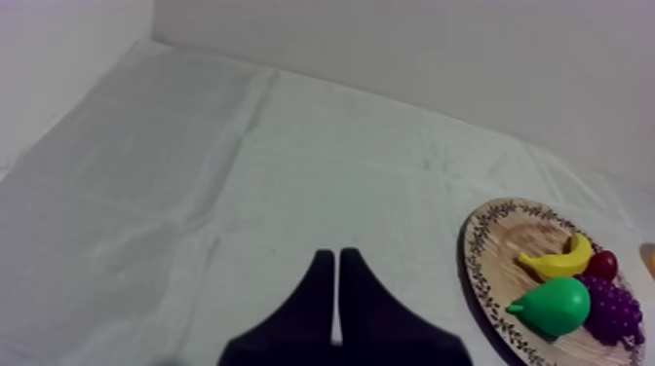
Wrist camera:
Input: What's the extra depth of point <371, 91> beyond point <192, 307>?
a: 27.5 cm
b: 39.5 cm
Output: b
Input: From this vantage point, how far off is point <288, 180>?
a: 44.1 cm
b: 82.1 cm
Output: a
Input: What's the depth of point <500, 89> in this frame?
a: 22.7 cm
b: 66.0 cm
c: 38.8 cm
d: 13.3 cm
Output: b
Input: Range to point <642, 100>?
a: 63.7 cm
b: 122.5 cm
Output: a
